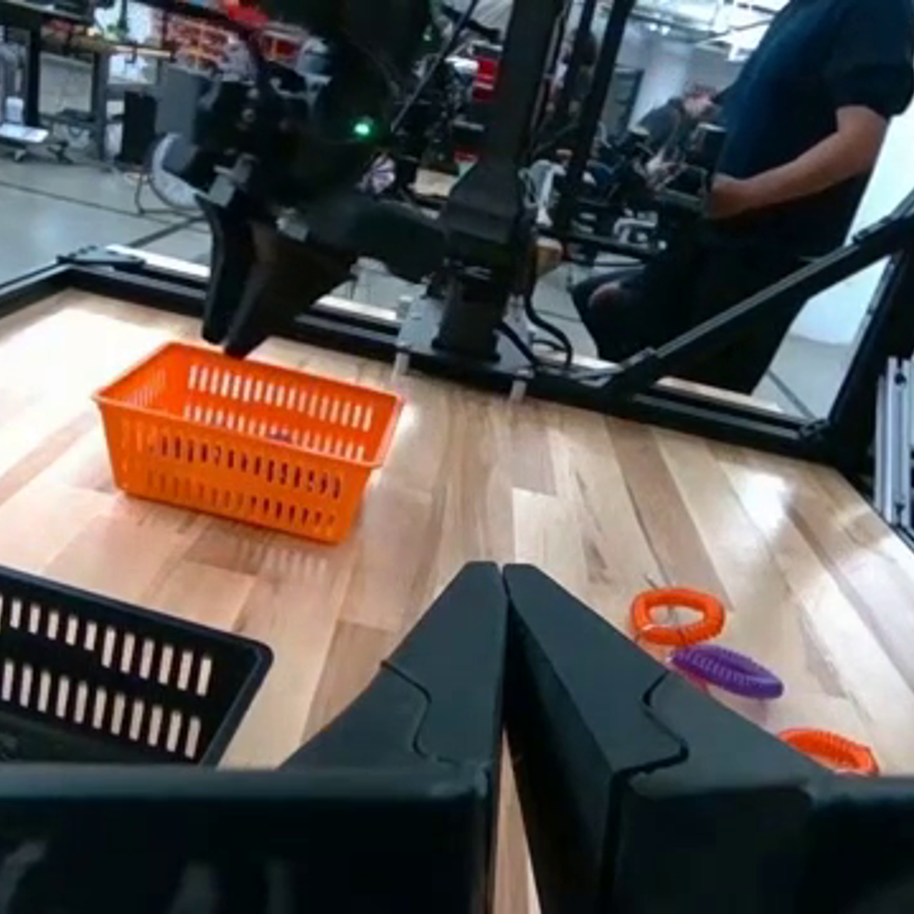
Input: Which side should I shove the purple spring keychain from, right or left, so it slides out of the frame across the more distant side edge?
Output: Right.
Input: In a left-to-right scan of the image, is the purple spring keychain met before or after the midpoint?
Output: After.
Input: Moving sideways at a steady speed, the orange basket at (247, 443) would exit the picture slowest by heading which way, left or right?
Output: Right.
